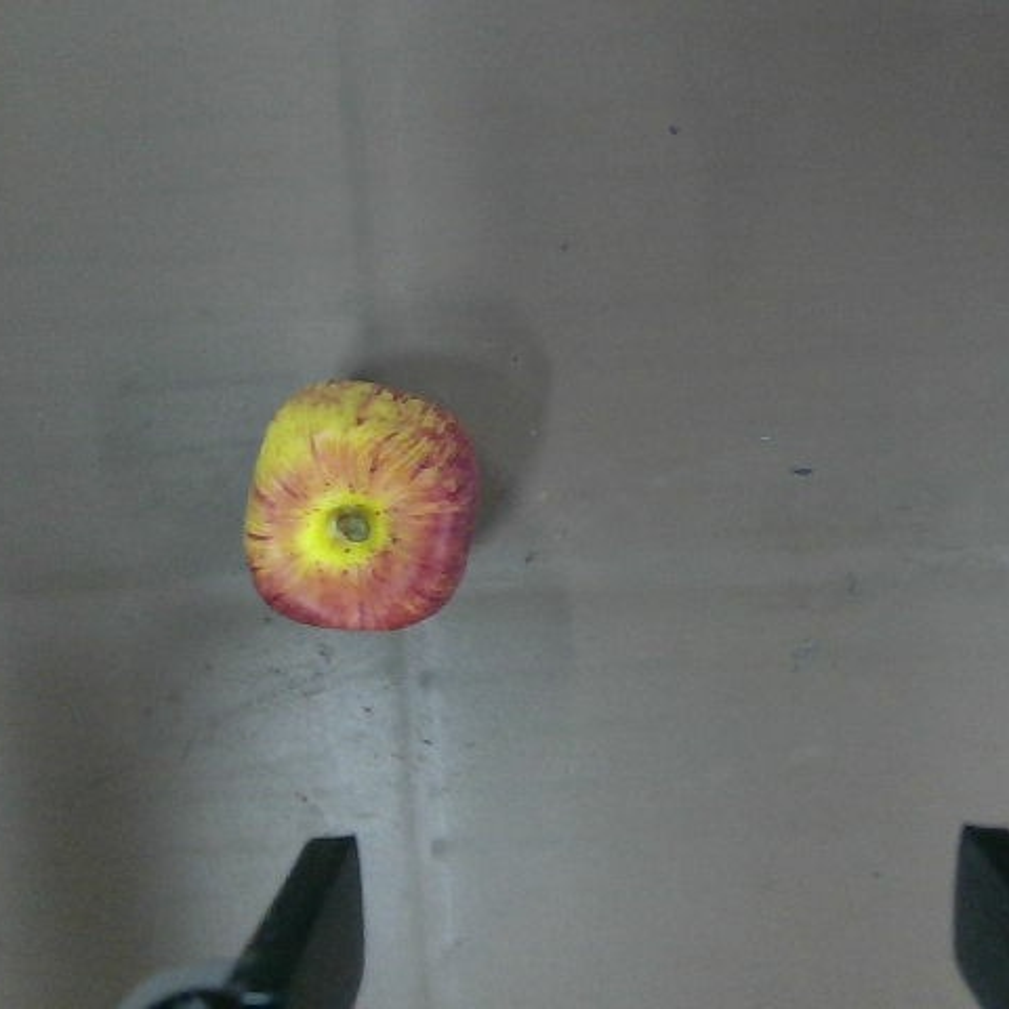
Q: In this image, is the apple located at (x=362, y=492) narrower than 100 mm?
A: Yes.
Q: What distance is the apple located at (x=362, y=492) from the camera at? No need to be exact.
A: 10 in.
